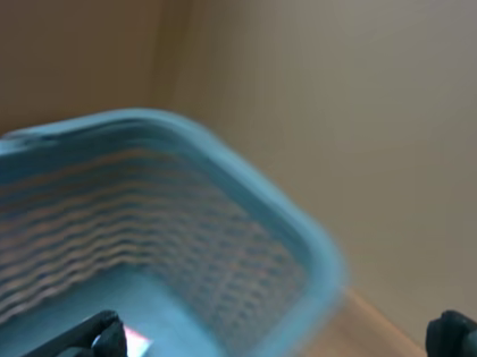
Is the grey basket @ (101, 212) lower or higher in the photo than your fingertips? Higher.
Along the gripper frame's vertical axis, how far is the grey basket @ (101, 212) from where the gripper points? 0.136 m down.
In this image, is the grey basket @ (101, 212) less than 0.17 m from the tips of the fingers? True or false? False.
